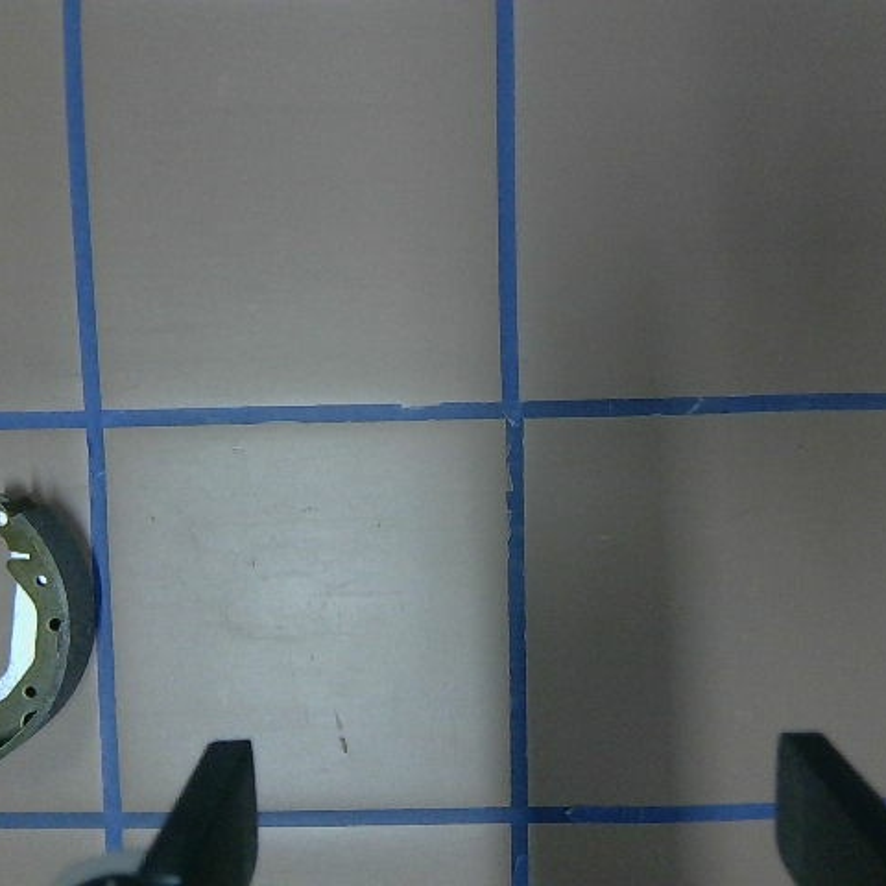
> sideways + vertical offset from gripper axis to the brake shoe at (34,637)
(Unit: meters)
Left: 0.247 meters and down: 0.087 meters.
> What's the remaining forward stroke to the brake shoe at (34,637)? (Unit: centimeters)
31.4 centimeters.
